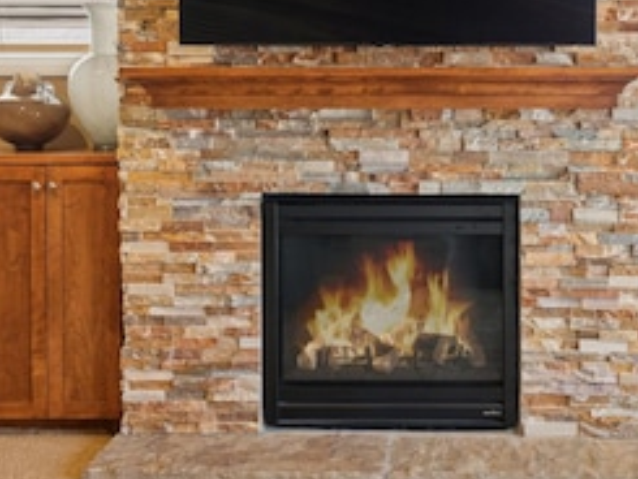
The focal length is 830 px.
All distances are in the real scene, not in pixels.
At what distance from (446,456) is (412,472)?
139 mm

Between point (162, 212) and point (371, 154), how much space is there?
2.52 feet

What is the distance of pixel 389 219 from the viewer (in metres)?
3.00

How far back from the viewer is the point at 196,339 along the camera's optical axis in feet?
10.4

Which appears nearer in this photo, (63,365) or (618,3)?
(618,3)

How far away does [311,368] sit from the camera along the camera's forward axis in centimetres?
319

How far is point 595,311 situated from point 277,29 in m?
1.49

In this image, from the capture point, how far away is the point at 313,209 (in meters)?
3.05

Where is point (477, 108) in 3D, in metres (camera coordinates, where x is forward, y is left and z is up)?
(2.76, -0.54, 0.45)

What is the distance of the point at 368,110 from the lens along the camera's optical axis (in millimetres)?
2938

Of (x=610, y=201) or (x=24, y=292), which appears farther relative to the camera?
(x=24, y=292)

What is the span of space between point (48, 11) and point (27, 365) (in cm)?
153

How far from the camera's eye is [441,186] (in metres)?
2.91

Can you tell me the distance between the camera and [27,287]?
342cm

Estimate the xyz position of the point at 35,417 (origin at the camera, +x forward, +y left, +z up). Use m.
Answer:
(3.49, 1.00, -0.63)

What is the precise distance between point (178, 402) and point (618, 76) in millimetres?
1920

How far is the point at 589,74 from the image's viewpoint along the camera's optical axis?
2.52m

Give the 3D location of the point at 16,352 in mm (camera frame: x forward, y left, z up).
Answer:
(3465, 1068, -390)

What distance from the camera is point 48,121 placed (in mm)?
3571

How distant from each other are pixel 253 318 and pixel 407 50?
1100 mm

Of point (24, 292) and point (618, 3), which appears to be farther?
point (24, 292)
